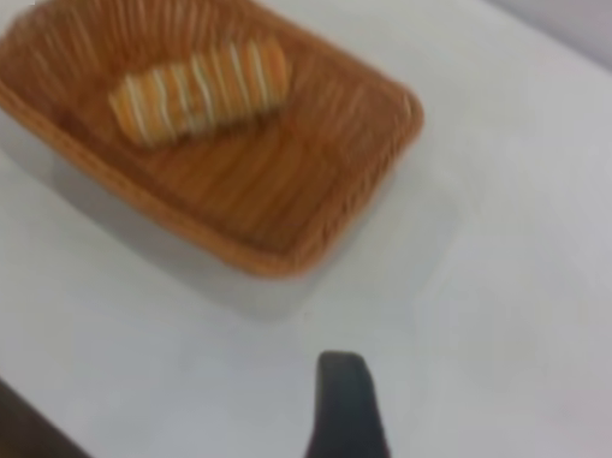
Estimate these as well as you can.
Tell me how long the basket is, end to end. Use cm. Answer: Maybe 29.1 centimetres.
depth from camera for the basket
Use cm. Answer: Looks like 58.9 centimetres.
